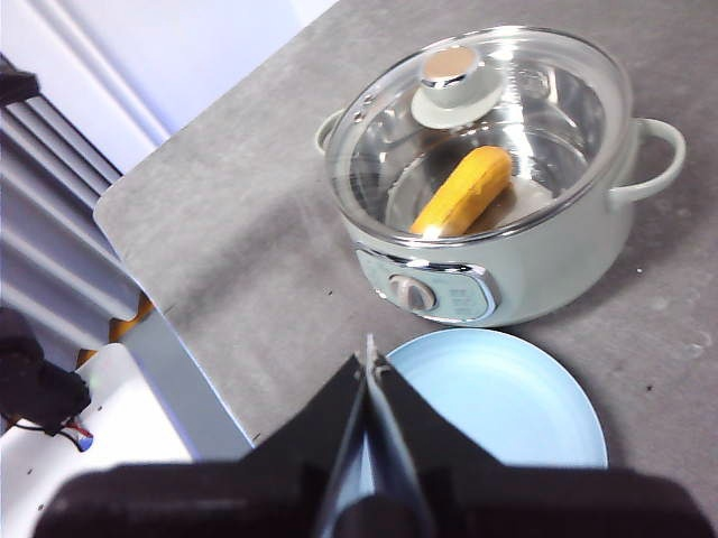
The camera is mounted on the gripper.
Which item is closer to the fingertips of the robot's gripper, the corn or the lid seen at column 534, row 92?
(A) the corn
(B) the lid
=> A
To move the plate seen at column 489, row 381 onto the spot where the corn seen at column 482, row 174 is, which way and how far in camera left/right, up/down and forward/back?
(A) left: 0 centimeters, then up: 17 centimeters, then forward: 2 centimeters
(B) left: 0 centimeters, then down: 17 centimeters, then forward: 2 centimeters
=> A
